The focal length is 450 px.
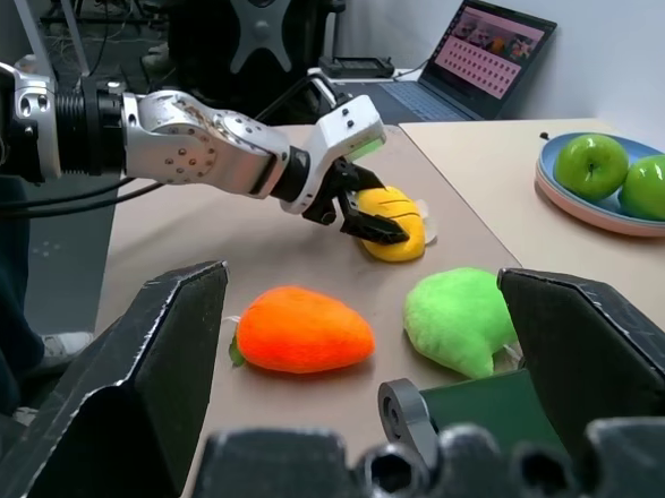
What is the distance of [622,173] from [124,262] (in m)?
0.532

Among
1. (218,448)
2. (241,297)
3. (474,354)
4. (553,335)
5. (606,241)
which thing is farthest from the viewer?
(606,241)

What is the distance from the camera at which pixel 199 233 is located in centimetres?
44.4

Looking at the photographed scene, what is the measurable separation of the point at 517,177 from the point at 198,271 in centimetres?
59.6

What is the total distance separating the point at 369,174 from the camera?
44.3 centimetres

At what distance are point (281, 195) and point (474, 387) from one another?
22.4 cm

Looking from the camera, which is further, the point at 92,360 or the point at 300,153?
the point at 300,153

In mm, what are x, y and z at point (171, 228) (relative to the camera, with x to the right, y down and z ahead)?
(-159, -21, 446)

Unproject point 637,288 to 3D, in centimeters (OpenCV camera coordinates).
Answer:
(29.6, 3.8, 43.1)

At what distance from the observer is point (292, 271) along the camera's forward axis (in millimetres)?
416

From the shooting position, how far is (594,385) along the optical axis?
0.233 feet

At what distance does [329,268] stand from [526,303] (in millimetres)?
335

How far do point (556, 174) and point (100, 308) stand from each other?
0.512m

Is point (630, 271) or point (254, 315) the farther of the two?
point (630, 271)

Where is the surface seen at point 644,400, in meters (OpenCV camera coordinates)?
(0.043, 0.021, 0.061)

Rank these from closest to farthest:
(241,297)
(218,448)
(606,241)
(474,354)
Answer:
(218,448), (474,354), (241,297), (606,241)

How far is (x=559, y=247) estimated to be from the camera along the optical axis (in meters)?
0.480

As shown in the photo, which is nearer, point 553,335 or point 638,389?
point 638,389

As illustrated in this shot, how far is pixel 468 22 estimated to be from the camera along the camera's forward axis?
4.029ft

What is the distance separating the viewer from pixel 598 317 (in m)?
0.069

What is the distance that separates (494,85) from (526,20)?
149 millimetres

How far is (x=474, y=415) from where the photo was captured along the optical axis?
0.244 meters

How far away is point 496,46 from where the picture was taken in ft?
3.609
